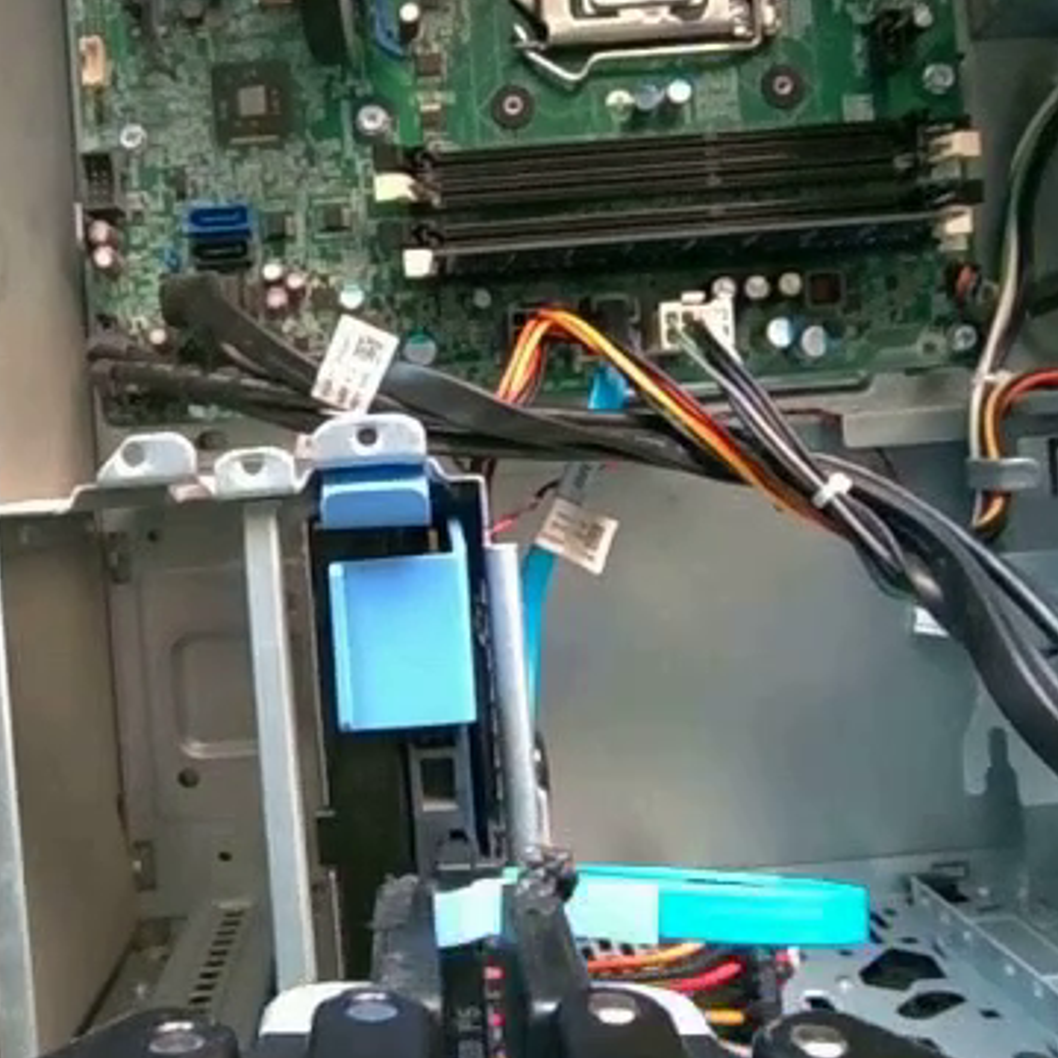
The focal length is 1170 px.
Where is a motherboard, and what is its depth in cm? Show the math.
Location: (462, 42)
Endpoints: (74, 72), (959, 72)
Apparent size = 959 - 74 = 885 px
True size ≈ 24.3 cm
Distance from the camera = focal length * true size / apparent size = 1170 * 24.3 / 885 = 32.1 cm
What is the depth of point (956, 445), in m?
0.33
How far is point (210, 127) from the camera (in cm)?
31.8
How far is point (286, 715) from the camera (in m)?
0.18
